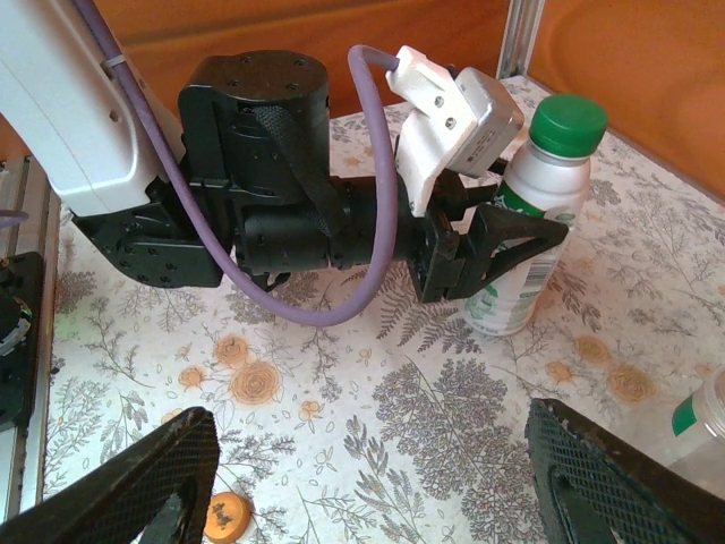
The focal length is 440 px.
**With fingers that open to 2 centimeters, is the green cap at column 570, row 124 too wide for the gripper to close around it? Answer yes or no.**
Yes

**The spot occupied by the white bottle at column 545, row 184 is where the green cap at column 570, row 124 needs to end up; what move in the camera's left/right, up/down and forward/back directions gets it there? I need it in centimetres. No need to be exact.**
left 1, down 3, forward 2

